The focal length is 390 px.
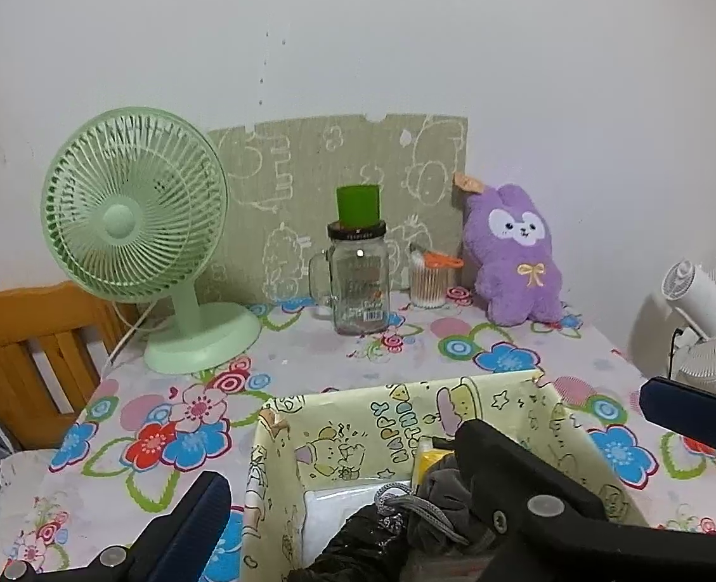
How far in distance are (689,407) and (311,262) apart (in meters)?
0.555

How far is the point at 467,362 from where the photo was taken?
434 mm

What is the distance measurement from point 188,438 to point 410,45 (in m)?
0.588

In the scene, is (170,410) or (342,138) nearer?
(170,410)

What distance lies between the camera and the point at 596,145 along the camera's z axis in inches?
22.40

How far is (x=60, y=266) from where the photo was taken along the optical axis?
349 mm

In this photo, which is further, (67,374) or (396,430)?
(67,374)

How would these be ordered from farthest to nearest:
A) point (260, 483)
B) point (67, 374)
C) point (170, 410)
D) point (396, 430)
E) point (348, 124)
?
point (67, 374), point (348, 124), point (170, 410), point (396, 430), point (260, 483)

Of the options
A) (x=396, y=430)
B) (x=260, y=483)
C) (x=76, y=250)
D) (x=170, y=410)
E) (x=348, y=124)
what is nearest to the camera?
(x=260, y=483)

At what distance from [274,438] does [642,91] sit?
0.821 m

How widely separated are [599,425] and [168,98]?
2.281 ft

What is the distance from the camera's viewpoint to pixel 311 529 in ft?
0.771

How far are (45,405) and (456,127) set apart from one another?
3.145ft

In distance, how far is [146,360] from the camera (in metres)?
0.476

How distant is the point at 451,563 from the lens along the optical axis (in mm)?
164

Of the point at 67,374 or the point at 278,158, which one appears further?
the point at 67,374

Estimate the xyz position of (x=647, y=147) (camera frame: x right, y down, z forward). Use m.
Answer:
(0.546, -0.315, 0.570)

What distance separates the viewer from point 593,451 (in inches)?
6.94

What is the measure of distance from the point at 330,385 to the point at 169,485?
199 millimetres

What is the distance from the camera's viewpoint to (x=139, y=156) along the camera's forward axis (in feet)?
1.043

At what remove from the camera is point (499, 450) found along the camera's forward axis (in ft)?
0.274

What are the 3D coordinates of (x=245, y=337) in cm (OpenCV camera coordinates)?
(-15.2, 5.9, 50.7)

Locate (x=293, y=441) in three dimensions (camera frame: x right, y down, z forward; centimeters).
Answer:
(-4.4, 9.9, 24.4)
